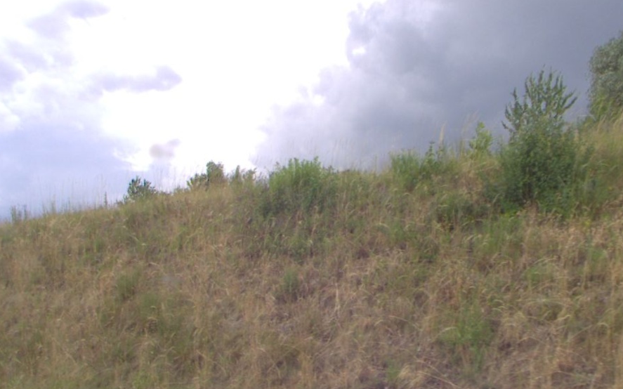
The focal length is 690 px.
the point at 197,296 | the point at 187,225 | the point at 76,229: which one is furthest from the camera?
the point at 76,229

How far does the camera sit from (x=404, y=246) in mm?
9197

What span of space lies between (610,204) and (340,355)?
3734 millimetres

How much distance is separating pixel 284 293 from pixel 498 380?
351 cm

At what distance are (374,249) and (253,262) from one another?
81.1 inches

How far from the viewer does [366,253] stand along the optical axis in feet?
31.1

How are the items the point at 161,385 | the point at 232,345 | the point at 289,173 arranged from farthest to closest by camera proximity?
the point at 289,173 → the point at 232,345 → the point at 161,385

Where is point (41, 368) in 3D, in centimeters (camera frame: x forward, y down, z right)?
(951, 233, -378)

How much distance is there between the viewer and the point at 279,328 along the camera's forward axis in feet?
28.0

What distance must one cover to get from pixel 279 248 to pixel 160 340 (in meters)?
2.20

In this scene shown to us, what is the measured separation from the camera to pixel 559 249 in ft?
25.8

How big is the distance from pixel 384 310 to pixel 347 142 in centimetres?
354

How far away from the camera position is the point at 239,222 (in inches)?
472

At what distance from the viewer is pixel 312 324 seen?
8.25 m

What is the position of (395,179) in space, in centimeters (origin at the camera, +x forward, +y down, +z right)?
(1109, -22, 134)

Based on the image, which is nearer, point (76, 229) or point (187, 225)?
point (187, 225)

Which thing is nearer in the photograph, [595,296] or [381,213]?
[595,296]

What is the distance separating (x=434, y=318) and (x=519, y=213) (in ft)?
7.59

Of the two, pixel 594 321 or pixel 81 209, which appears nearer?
pixel 594 321

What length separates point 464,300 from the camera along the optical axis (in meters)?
7.18

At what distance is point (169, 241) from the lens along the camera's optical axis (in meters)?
12.2

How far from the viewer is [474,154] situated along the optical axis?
39.9 feet

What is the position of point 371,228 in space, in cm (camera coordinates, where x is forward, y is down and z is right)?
(994, 47, 87)
